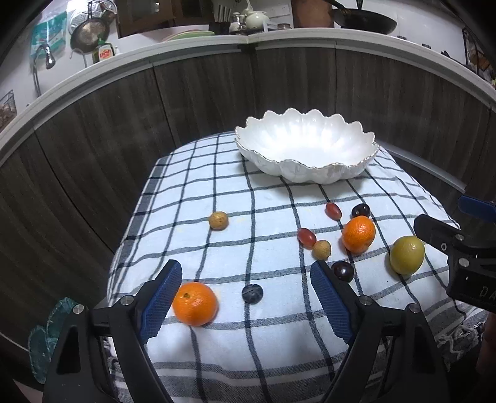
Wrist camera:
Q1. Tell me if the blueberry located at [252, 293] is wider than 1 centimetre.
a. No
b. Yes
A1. b

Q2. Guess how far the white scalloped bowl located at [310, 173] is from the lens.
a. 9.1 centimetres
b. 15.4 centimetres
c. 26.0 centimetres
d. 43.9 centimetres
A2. c

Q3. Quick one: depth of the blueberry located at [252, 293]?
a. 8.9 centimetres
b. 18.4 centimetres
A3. b

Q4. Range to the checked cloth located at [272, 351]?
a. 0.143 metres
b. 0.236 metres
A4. a

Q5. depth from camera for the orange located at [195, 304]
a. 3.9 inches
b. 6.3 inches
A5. b

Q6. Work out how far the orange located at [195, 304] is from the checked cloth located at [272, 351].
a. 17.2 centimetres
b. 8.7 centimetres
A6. b

